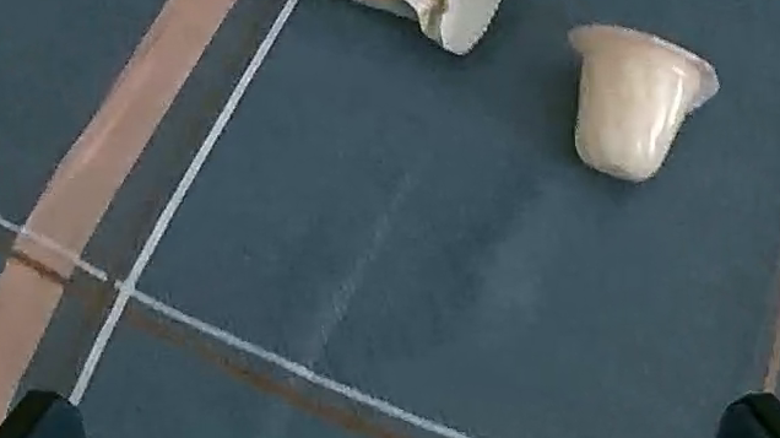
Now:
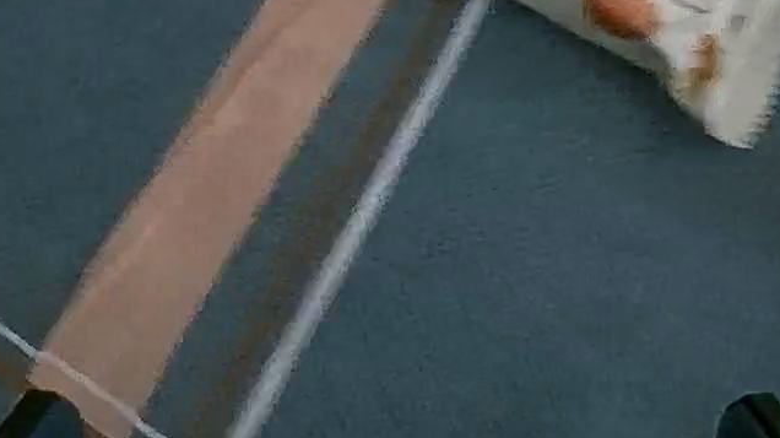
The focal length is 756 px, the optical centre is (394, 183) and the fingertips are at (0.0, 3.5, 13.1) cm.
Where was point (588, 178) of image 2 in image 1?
[366, 87]
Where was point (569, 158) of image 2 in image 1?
[353, 76]
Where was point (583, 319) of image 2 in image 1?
[364, 171]
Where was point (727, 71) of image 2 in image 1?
[452, 5]
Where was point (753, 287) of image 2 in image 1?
[494, 145]
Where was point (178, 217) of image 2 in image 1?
[111, 135]
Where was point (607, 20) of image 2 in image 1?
out of view
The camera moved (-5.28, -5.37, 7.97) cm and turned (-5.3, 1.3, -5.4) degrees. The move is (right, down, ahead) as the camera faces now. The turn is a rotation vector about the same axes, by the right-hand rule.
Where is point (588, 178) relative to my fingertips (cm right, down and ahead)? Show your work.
Match in image 1: (366, 87)
Lens distortion: small
With the camera's turn undone = (366, 87) rotated by (5.3, -1.3, 5.4) degrees = (361, 12)
Shift in x = 361 − 588 = -227 px
Pixels from centre = 361 − 394 = -33 px
Depth = (focal length × move right − pixels from centre × move ahead) ÷ shift = (756 × (-5.28) − (-33) × 7.97) ÷ (-227) = (-3991.68 − (-263.01)) ÷ (-227) = -3728.67 ÷ (-227) = 16.4 cm
Right of the camera = (x − centre x) × depth ÷ focal length = (588 − 394) × 16.4 ÷ 756 = 4.2 cm
Down from the camera = (y − centre y) × depth ÷ focal length = (178 − 183) × 16.4 ÷ 756 = -0.1 cm
Offset = (right, down, depth) − fingertips = (4.2, -0.1, 16.4) − (0.0, 3.5, 13.1) = (4.2, -3.6, 3.3) cm
Would the fingertips close on that exact spot? no
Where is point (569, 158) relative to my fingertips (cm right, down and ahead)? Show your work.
Match in image 1: (353, 76)
Lens distortion: small
With the camera's turn undone = (353, 76) rotated by (5.3, -1.3, 5.4) degrees = (349, -1)
Shift in x = 349 − 569 = -220 px
Pixels from centre = 349 − 394 = -45 px
Depth = (focal length × move right − pixels from centre × move ahead) ÷ shift = (756 × (-5.28) − (-45) × 7.97) ÷ (-220) = (-3991.68 − (-358.65)) ÷ (-220) = -3633.03 ÷ (-220) = 16.5 cm
Right of the camera = (x − centre x) × depth ÷ focal length = (569 − 394) × 16.5 ÷ 756 = 3.8 cm
Down from the camera = (y − centre y) × depth ÷ focal length = (158 − 183) × 16.5 ÷ 756 = -0.5 cm
Offset = (right, down, depth) − fingertips = (3.8, -0.5, 16.5) − (0.0, 3.5, 13.1) = (3.8, -4.0, 3.4) cm
Would the fingertips close on that exact spot? no
